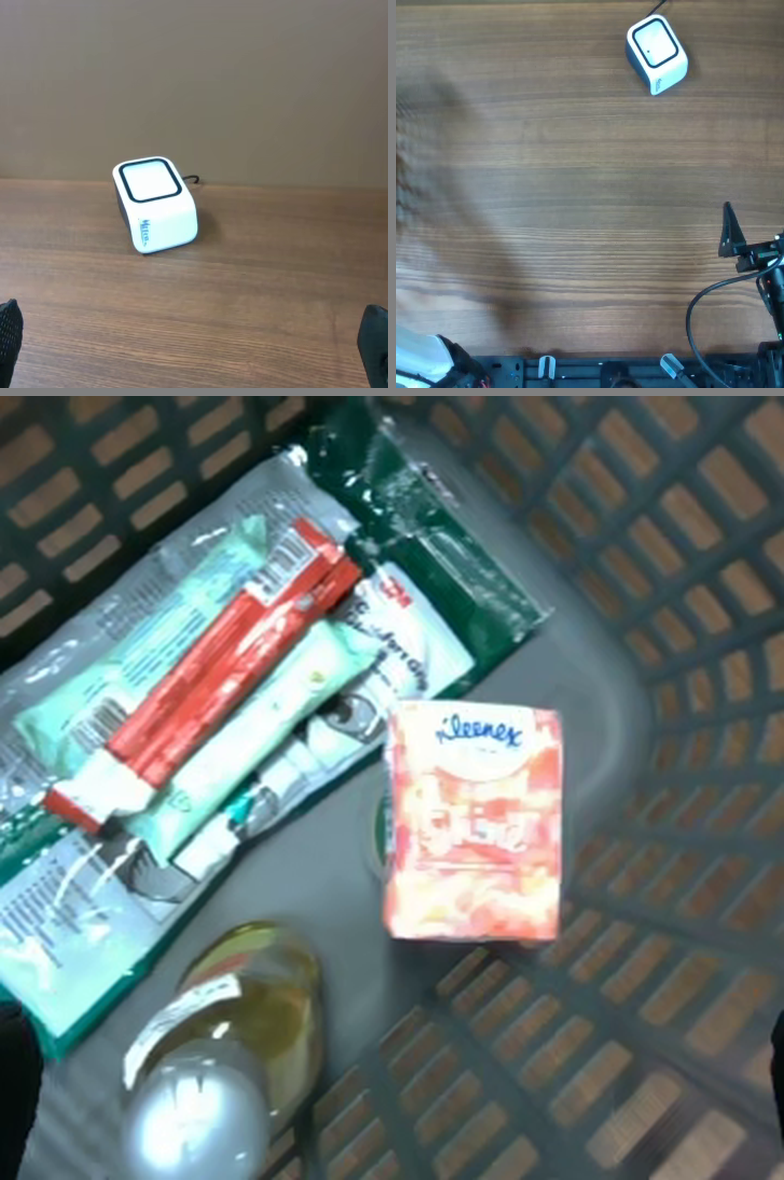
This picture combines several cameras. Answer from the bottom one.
Is the width of the small Kleenex tissue pack at (473, 821) above 3 cm? yes
Compute the depth of the small Kleenex tissue pack at (473, 821) in camera coordinates. 21.4 cm
